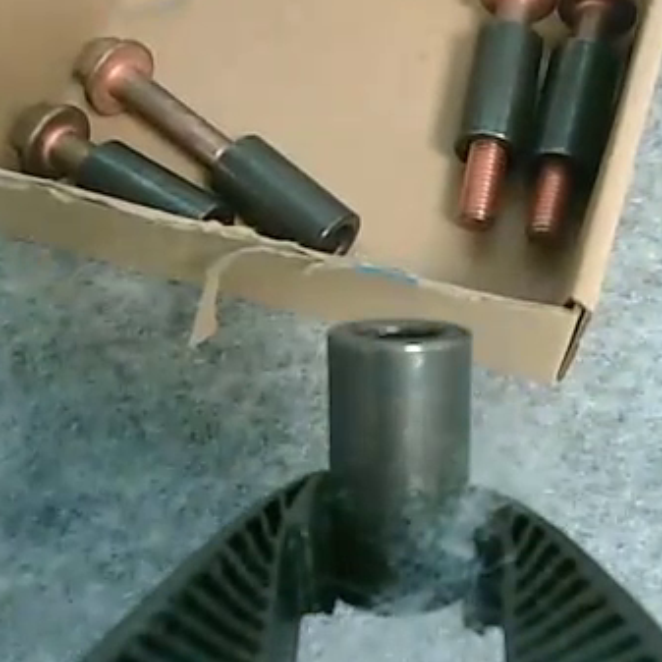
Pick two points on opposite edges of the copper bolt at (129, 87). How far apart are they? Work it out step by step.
Real span ~ 3.8 cm
Opposite edges: (89, 42), (187, 152)
Apparent span = sqrt((187 - 89)**2 + (152 - 42)**2) = 147 px
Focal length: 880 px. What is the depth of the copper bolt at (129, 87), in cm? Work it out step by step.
Distance = focal length * real span / apparent span = 880 * 3.8 / 147 = 22.7 cm
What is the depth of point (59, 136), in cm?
22.0
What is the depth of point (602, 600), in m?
0.100
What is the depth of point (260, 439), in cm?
20.9
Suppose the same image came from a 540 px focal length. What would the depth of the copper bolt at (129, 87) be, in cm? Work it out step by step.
Distance = focal length * real span / apparent span = 540 * 3.8 / 147 = 14.0 cm
